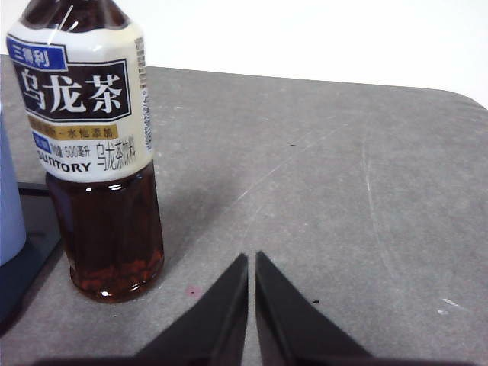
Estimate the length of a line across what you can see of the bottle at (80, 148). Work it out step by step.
Physical size ≈ 5.8 cm
Endpoints: (40, 160), (149, 130)
Size in the image = √((149 - 40)² + (160 - 130)²) = 113 px
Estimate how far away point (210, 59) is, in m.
0.680
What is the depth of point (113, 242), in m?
0.212
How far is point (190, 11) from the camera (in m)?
0.632
